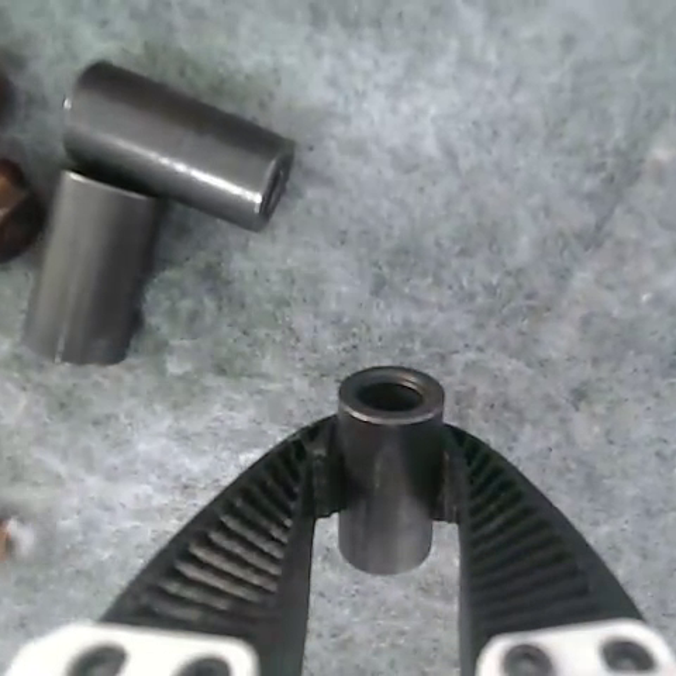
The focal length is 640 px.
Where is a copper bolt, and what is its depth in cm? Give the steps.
Location: (4, 214)
Opposite edges: (4, 159), (4, 261)
Size in the image = 261 - 159 = 102 px
True size ~ 1.9 cm
Depth = focal length * true size / size in the image = 640 * 1.9 / 102 = 11.9 cm
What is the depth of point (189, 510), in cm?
14.6
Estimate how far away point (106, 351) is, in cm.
12.3
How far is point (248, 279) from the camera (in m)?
0.130
